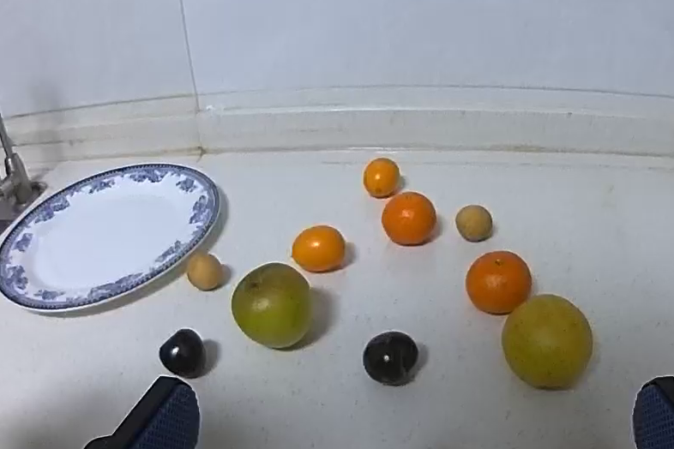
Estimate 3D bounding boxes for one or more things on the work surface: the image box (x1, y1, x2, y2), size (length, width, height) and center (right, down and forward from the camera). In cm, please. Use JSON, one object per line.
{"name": "yellow-green round fruit", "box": [501, 294, 593, 389], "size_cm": [4.3, 3.5, 4.6], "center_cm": [10.8, 6.9, 26.0]}
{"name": "green round fruit", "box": [232, 262, 312, 349], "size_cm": [4.5, 3.2, 4.5], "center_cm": [-3.7, 5.4, 30.9]}

